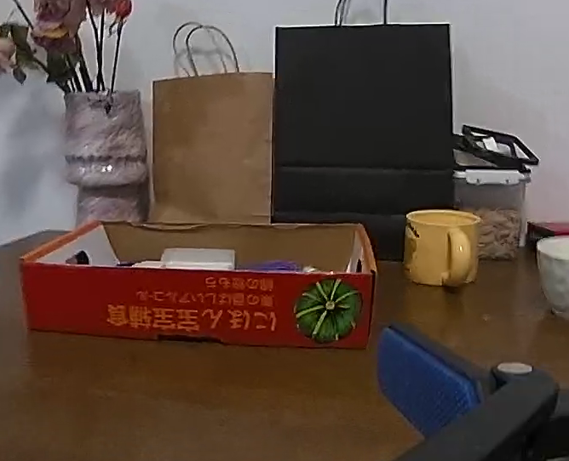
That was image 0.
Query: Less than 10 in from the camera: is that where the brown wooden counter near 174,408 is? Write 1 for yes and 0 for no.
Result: 0
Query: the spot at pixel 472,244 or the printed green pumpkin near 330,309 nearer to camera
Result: printed green pumpkin near 330,309
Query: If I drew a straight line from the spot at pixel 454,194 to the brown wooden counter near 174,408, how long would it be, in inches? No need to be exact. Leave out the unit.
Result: 22
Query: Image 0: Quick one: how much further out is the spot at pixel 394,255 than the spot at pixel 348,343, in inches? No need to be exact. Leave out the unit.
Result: 13
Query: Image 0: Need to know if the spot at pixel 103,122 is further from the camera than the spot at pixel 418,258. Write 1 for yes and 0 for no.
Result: 1
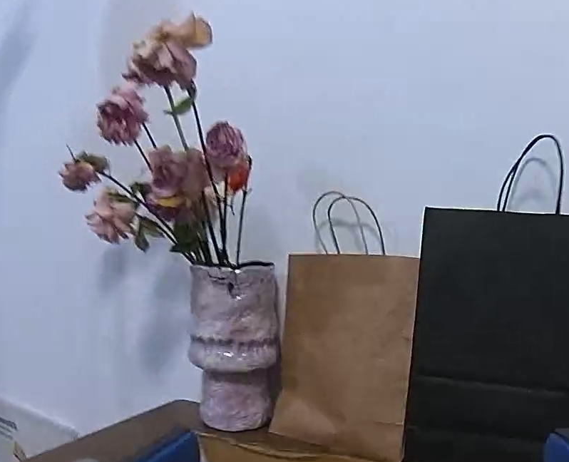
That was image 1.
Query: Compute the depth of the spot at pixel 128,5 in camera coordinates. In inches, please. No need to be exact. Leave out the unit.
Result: 40
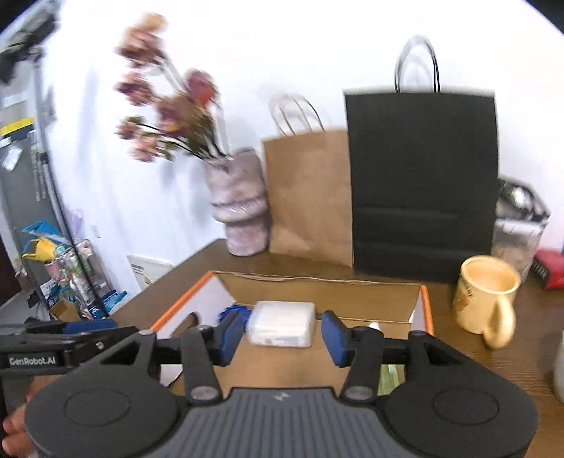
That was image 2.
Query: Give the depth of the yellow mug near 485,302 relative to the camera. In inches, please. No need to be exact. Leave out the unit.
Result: 10
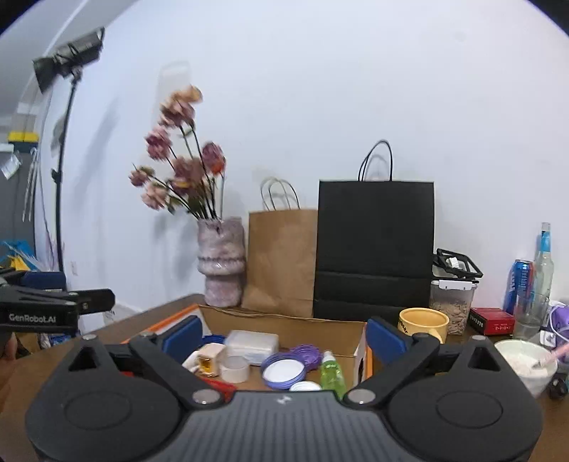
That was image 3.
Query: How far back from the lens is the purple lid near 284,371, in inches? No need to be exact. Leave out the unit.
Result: 14
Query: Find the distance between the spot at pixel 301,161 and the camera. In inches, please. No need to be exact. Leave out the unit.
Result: 27
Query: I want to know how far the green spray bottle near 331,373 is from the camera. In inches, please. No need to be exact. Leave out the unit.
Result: 14
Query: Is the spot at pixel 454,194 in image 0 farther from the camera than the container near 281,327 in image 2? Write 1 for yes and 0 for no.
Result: 1
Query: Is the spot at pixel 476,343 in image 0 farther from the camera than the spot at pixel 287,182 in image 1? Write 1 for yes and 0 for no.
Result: 0
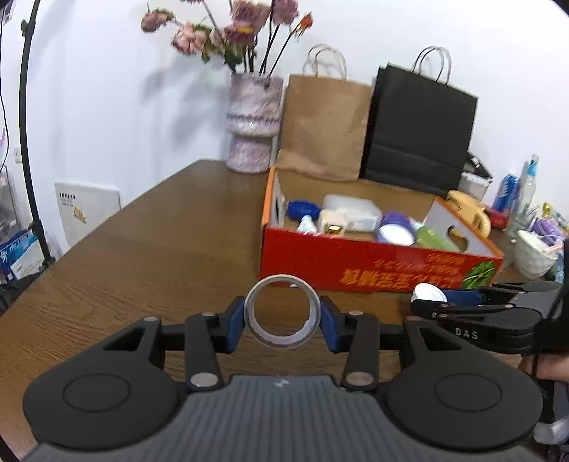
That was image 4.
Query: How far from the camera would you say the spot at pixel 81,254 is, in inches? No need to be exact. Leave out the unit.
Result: 11
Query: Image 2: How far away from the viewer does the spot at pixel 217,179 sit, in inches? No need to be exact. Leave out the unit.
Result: 22
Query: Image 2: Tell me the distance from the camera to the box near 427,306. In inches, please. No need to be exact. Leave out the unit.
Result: 10
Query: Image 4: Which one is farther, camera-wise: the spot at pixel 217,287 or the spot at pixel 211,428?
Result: spot at pixel 217,287
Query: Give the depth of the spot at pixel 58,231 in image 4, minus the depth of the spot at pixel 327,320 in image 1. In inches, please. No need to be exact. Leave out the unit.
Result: 10
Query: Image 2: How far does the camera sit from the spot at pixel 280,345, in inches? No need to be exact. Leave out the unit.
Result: 13
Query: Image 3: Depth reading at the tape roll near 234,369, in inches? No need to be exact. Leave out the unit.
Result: 14
